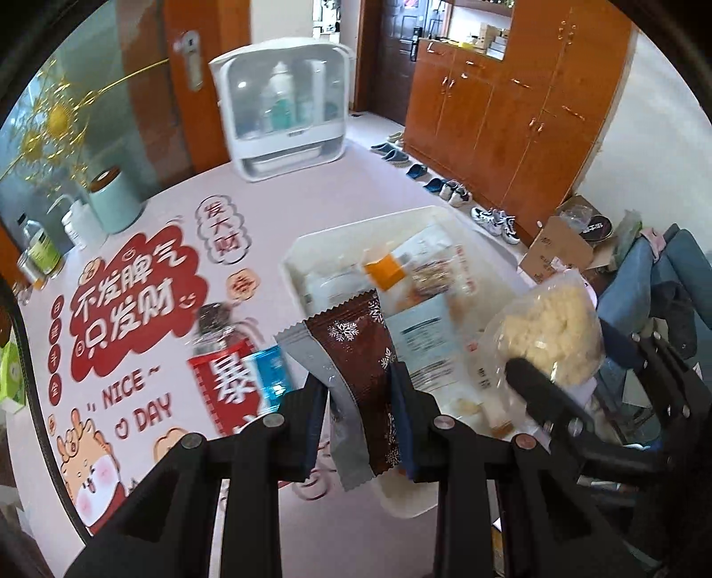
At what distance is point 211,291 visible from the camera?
36.9cm

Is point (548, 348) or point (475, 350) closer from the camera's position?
point (548, 348)

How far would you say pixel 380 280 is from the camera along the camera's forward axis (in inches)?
14.83

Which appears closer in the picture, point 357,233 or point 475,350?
point 475,350

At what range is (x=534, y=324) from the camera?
0.11 metres

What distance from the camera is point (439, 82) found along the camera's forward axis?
54.26 inches

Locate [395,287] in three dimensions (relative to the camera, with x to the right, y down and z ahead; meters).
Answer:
(0.058, -0.019, 0.377)

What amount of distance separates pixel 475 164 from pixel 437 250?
165.8 centimetres

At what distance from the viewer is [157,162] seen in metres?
0.49

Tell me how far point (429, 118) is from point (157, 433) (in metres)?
2.23

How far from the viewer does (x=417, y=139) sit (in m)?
1.88

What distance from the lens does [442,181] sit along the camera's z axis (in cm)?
175.0

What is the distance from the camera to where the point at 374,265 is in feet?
1.26

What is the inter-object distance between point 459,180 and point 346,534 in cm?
207.2

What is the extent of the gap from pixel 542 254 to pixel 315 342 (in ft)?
5.22

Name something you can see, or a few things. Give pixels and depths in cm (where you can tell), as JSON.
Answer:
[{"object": "bag", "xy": [552, 334], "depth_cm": 10.6}, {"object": "printed pink tablecloth", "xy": [134, 311], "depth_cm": 33.8}, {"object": "blue packet", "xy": [272, 369], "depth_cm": 29.3}, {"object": "brown snowflake-printed snack packet", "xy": [356, 351], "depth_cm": 11.3}, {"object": "white storage cabinet", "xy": [285, 107], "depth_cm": 43.5}, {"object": "mint canister", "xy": [114, 200]}]

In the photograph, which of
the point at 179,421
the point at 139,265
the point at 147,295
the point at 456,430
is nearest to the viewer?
the point at 456,430

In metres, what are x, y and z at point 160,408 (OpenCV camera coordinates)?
(-0.249, 0.138, 0.267)
